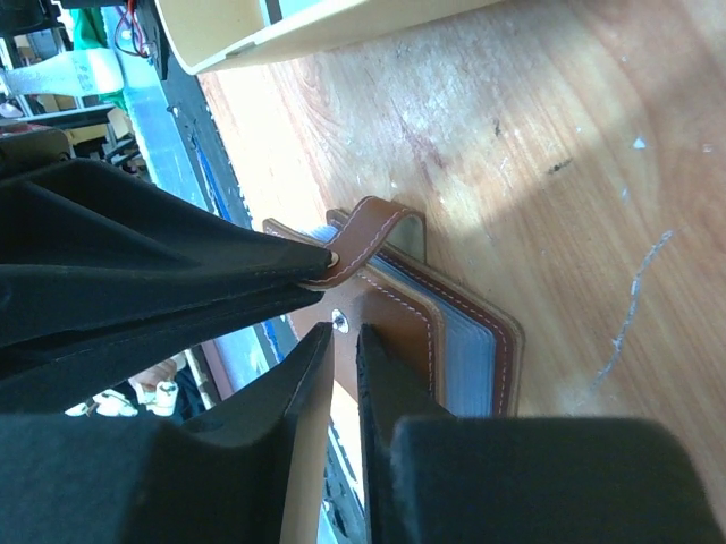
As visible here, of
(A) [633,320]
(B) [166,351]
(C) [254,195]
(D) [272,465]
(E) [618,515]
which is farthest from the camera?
(C) [254,195]

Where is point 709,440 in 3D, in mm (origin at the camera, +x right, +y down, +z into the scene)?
(62, 30, 86)

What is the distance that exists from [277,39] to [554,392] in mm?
102

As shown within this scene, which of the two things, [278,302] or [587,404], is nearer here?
[587,404]

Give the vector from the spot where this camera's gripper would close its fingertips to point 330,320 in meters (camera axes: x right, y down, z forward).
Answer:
(-0.005, -0.003, 0.013)

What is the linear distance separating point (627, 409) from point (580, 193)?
4.6 cm

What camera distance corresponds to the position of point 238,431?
0.068 m

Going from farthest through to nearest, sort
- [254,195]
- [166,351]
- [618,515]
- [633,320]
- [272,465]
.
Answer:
[254,195], [166,351], [633,320], [272,465], [618,515]

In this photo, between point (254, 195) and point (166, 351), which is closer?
point (166, 351)

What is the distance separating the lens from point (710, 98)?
7.0 centimetres

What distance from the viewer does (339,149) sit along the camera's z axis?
7.17 inches

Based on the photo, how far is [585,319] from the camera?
0.339 feet

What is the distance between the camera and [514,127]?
104 mm

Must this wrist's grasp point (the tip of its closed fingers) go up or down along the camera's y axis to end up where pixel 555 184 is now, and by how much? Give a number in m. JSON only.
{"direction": "up", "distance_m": 0.037}

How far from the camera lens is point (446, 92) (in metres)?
0.120

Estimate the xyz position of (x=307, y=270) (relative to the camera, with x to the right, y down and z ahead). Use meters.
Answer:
(-0.015, 0.000, 0.133)

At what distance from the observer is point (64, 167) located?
13.4 cm

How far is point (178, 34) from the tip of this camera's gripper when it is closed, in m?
0.121

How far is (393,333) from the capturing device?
0.429 feet

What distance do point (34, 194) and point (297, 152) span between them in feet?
0.387

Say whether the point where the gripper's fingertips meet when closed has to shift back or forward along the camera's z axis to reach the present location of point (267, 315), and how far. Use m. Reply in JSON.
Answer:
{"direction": "back", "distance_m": 0.018}

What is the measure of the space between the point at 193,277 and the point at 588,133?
0.090 meters

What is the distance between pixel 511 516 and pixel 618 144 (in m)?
0.075

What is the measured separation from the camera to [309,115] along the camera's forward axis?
0.198 m

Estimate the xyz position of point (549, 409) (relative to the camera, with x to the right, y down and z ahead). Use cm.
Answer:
(4.7, 3.5, 12.2)

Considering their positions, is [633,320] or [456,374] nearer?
[633,320]

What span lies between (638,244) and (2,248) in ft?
0.457
